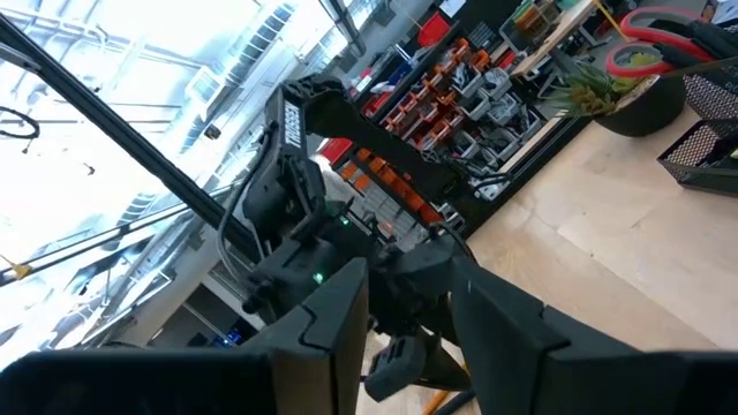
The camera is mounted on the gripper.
<question>how far is the hand from the red-handled scissors at the finger tips
1: 265 mm
2: 379 mm</question>
<answer>2</answer>
